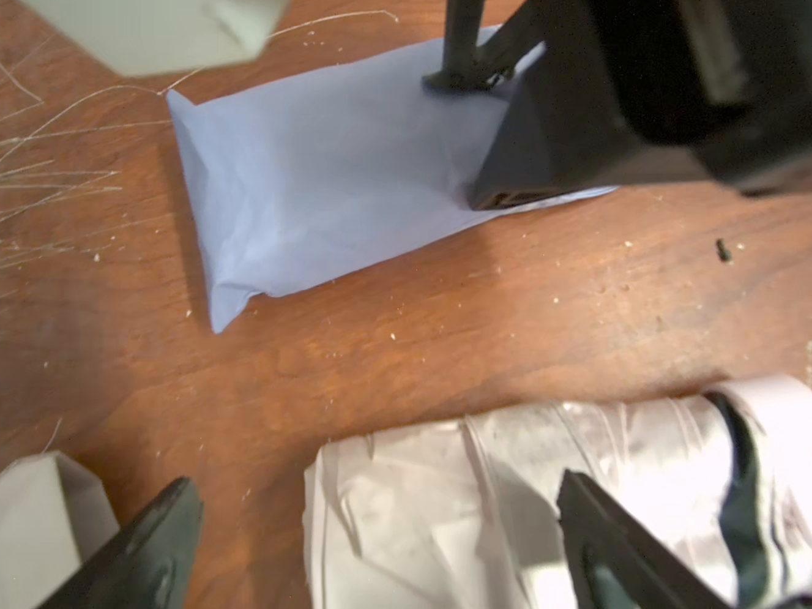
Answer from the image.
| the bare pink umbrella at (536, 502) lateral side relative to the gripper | right |
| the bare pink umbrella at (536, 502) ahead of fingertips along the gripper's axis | 0.8 centimetres |
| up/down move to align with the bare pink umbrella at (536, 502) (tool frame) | down: 1.5 centimetres |
